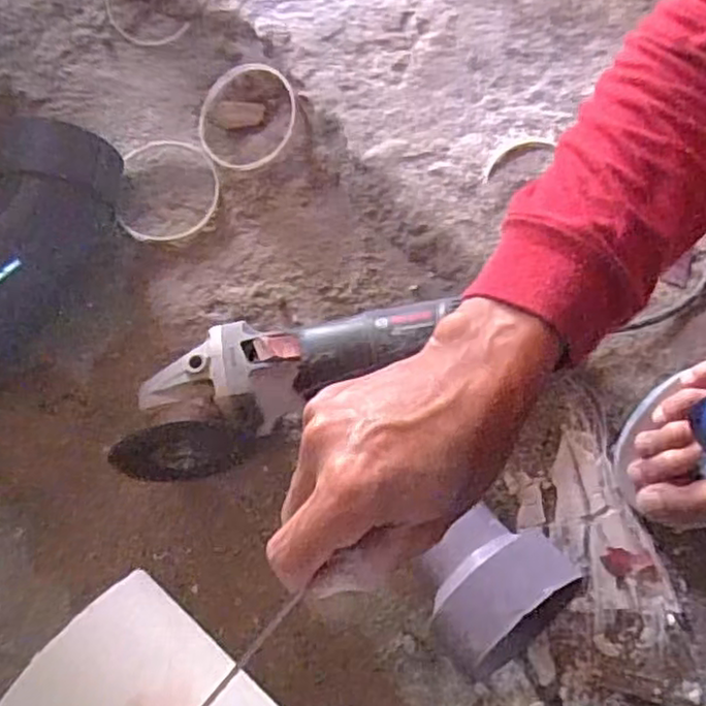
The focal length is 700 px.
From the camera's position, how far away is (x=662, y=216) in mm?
315

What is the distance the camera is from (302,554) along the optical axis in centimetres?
27.3

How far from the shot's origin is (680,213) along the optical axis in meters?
0.319

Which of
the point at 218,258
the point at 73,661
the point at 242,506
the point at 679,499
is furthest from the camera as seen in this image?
the point at 218,258

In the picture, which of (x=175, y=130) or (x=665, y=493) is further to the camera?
(x=175, y=130)

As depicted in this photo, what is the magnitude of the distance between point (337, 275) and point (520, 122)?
19.2 cm

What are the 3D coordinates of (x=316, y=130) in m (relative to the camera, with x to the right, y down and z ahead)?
(-0.030, -0.183, 0.579)

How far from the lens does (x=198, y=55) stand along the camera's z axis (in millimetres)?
627

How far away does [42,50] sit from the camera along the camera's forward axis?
2.116ft

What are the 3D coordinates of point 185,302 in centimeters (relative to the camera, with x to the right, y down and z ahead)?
(-13.3, -4.0, 55.6)

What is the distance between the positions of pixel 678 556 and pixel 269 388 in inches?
12.08

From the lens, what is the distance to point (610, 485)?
1.633ft

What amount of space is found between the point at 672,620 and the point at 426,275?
0.298 m

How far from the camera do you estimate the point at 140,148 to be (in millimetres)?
605

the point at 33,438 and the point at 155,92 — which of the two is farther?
the point at 155,92

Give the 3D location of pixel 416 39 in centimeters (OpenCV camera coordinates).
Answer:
(5.4, -26.5, 59.5)

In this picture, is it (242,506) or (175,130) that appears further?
(175,130)

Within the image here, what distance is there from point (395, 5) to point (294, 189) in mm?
185

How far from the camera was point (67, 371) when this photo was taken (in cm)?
53.7

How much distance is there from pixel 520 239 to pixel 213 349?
23.4 cm

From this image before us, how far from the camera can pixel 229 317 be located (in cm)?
55.5

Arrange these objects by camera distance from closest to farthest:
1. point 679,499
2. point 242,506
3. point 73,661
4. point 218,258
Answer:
point 73,661 → point 679,499 → point 242,506 → point 218,258

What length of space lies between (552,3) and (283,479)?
0.462 m
